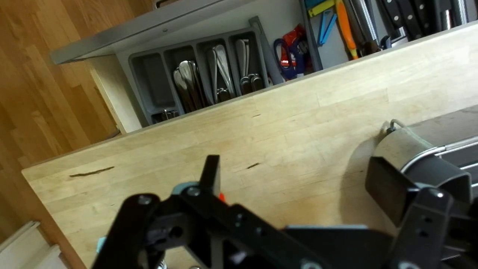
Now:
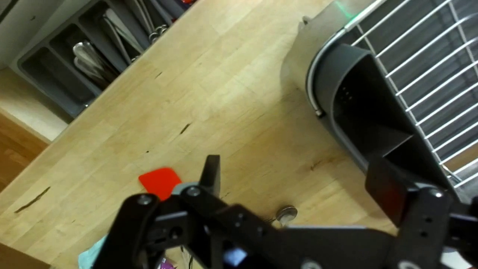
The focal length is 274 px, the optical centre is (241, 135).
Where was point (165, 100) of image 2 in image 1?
[250, 137]
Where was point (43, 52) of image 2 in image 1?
[151, 56]
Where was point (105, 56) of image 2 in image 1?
[201, 79]
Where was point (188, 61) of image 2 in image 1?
[285, 115]
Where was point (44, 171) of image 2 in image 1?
[117, 152]
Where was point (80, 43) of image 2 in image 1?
[186, 61]
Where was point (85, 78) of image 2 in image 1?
[174, 88]
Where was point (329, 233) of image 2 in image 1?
on the gripper
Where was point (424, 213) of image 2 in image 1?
on the gripper
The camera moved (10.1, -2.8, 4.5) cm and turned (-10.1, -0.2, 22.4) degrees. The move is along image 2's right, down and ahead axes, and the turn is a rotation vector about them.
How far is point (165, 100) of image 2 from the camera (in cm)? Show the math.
In image 1: (250, 137)
Lens distortion: small
With the camera's turn undone = (250, 137) rotated by (10.1, 0.2, -22.4) degrees = (242, 86)
Parallax in x = 242 - 165 = 77 px
Pixels from centre = 242 - 241 = 1 px
Depth = (focal length · move right - pixels from centre · move ahead) / parallax = (274 · 10.1 - 1 · 4.5) / 77 = (2767.4 - 4.5) / 77 = 2762.9 / 77 = 35.9 cm
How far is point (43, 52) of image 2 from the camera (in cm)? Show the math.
In image 1: (151, 56)
Lens distortion: small
With the camera's turn undone = (151, 56) rotated by (10.1, 0.2, -22.4) degrees = (113, 46)
Parallax in x = 113 - 43 = 70 px
Pixels from centre = 113 - 241 = -128 px
Depth = (focal length · move right - pixels from centre · move ahead) / parallax = (274 · 10.1 - (-128) · 4.5) / 70 = (2767.4 - (-576)) / 70 = 3343.4 / 70 = 47.8 cm
